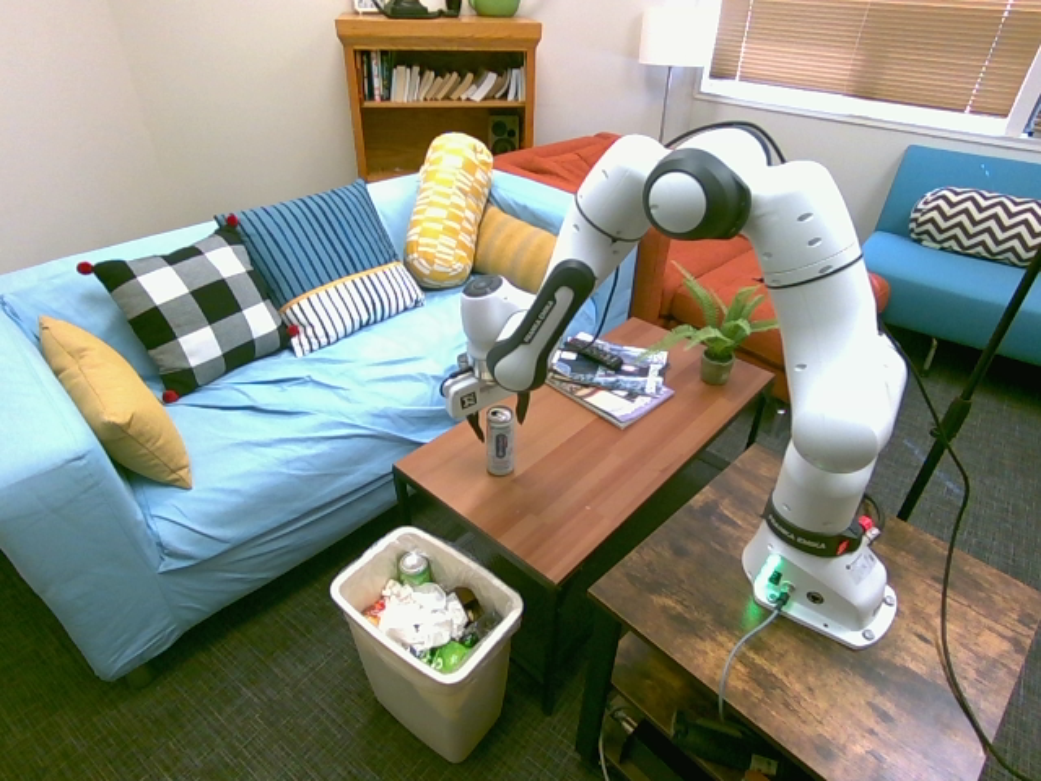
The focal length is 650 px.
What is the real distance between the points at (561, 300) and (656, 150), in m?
0.228
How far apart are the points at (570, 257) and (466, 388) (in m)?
0.359
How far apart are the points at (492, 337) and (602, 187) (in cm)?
34.1
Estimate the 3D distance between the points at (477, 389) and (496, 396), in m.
0.048
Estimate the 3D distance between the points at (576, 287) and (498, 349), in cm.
16.9
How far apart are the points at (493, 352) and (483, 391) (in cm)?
19.3
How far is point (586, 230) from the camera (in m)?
0.872
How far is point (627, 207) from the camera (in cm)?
82.6
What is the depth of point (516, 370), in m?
0.988
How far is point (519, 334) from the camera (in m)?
0.960
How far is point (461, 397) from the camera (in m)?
1.163
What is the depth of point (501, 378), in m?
1.006
